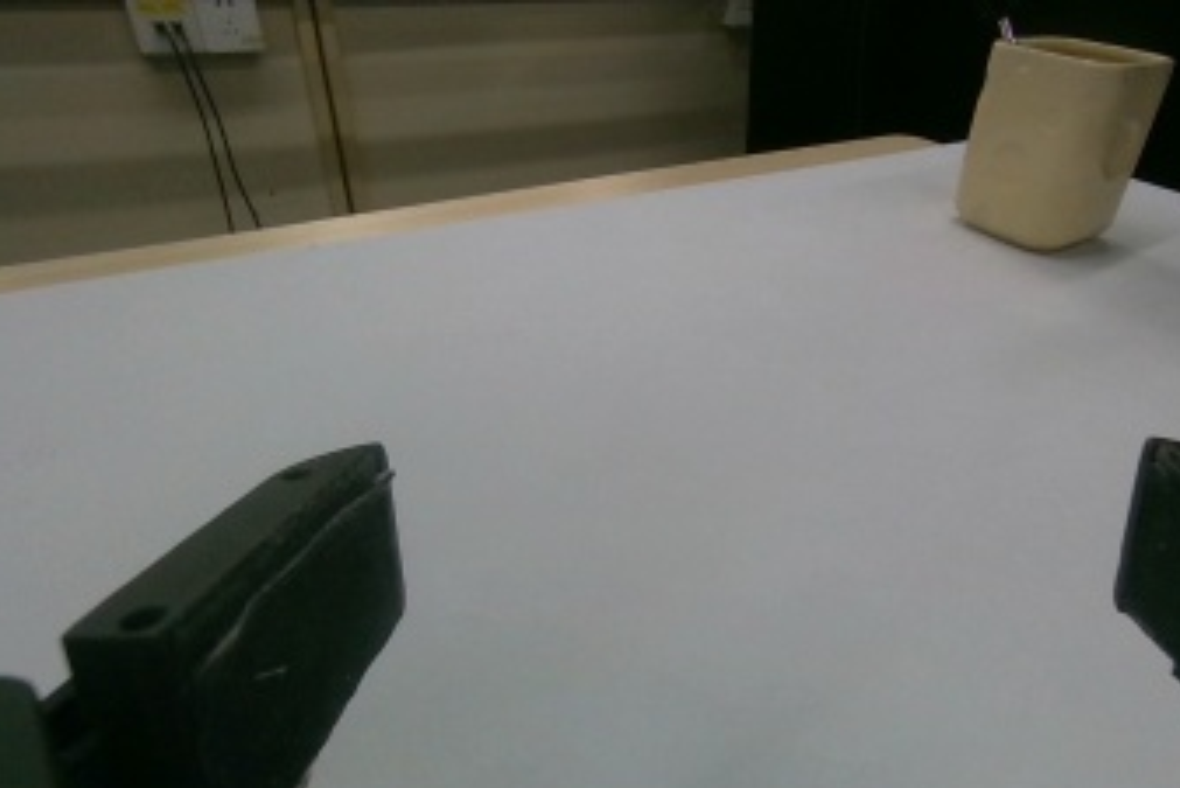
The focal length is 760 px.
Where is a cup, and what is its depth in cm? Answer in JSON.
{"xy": [1073, 92], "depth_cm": 41.3}
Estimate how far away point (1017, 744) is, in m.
0.190
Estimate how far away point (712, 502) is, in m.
0.258
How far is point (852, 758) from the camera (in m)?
0.185
